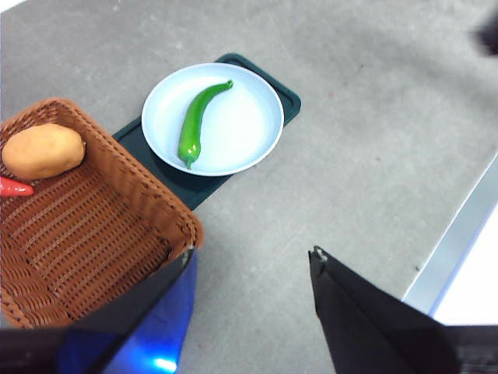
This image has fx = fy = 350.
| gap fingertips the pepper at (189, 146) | 14.4 inches |
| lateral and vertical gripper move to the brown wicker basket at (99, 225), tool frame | left: 7.5 inches, down: 4.9 inches |
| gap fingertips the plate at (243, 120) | 16.6 inches |
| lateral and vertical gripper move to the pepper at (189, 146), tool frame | left: 3.5 inches, down: 1.7 inches |
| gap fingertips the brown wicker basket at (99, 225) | 14.1 inches |
